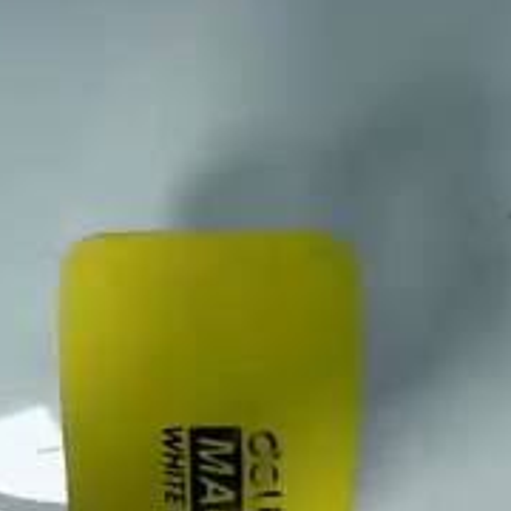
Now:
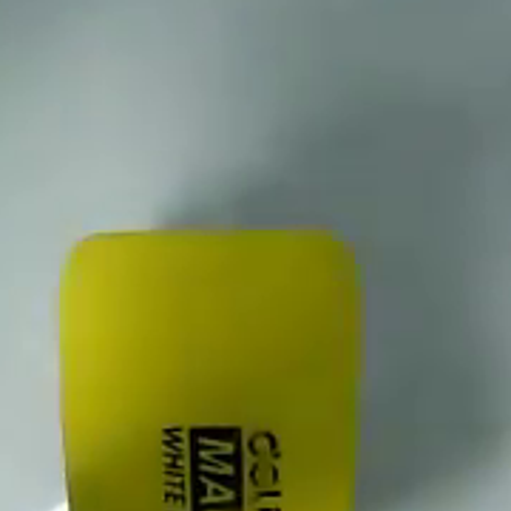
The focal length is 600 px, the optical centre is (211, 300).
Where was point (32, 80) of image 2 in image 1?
out of view
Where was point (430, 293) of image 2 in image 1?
out of view
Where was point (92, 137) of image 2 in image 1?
out of view
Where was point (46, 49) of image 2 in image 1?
out of view
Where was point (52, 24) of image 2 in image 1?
out of view
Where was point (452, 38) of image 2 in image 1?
out of view
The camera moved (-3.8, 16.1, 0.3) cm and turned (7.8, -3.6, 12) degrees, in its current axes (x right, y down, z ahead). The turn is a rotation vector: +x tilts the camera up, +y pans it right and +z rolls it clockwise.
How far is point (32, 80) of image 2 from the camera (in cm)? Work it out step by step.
Same point in image 1: out of view, so can't triangulate
Depth by eye ≈ 15.8 cm
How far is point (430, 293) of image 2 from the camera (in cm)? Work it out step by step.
Same point in image 1: out of view, so can't triangulate
Depth by eye ≈ 14.9 cm
